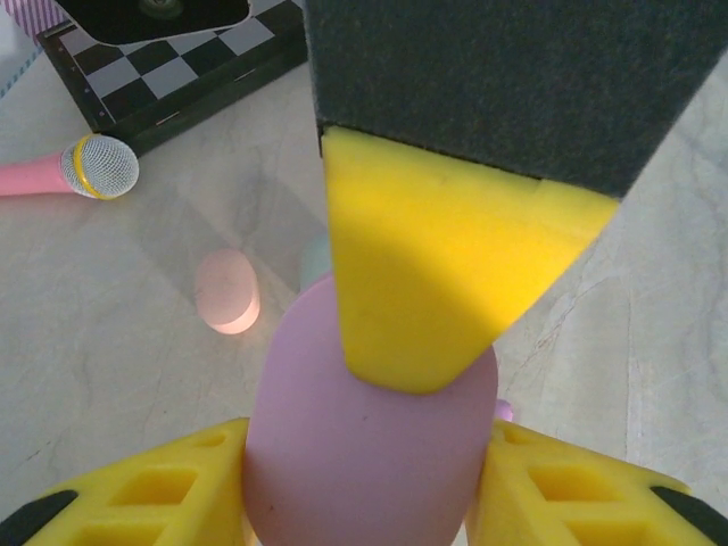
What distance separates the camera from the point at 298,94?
16.60 inches

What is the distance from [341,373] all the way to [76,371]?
315 millimetres

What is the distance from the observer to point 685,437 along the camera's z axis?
9.86 inches

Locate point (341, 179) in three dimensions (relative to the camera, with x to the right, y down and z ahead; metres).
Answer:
(-0.002, -0.010, 0.048)

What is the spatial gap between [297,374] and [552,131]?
50 millimetres

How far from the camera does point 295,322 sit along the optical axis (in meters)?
0.072

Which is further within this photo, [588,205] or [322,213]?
[322,213]

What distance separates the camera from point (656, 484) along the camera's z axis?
6.1cm

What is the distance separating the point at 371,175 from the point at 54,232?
418 mm

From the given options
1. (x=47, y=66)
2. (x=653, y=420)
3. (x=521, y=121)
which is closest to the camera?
(x=521, y=121)

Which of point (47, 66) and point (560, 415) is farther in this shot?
point (47, 66)

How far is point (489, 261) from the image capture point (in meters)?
0.051

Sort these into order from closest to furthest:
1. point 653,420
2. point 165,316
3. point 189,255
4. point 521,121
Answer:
point 521,121 → point 653,420 → point 165,316 → point 189,255

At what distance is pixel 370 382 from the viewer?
7.1 centimetres

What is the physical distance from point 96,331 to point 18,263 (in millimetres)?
108

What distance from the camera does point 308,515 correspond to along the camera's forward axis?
7.3 cm

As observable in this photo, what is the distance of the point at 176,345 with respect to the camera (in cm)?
31.3

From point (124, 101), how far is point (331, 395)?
1.329 feet

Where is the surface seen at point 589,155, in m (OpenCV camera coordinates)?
(0.022, -0.011, 0.043)

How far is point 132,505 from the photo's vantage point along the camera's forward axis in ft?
0.206

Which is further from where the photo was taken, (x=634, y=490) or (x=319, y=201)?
(x=319, y=201)

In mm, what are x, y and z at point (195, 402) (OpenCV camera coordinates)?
(-107, 84, 292)
